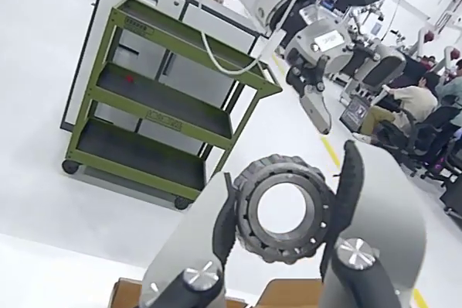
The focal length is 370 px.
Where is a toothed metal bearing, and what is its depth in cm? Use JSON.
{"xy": [297, 244], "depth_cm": 12.2}
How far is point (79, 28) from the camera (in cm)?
292.3
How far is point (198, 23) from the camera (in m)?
1.609
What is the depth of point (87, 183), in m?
1.586
